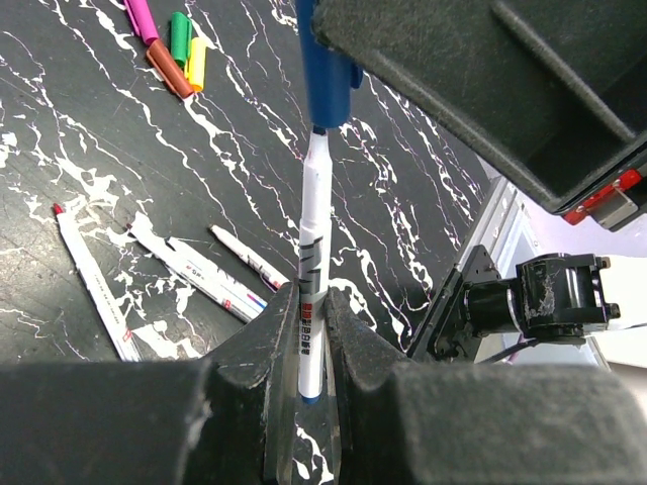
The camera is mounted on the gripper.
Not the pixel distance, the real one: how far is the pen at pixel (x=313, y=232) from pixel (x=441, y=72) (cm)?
approx. 5.8 centimeters
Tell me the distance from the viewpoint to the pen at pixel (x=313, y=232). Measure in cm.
approx. 12.3 centimeters
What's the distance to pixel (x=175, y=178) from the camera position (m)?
approx. 0.274 meters
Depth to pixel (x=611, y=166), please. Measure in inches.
approx. 3.8 inches
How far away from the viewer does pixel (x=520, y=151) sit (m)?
approx. 0.105 meters
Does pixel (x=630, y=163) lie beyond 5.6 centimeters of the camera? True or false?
true
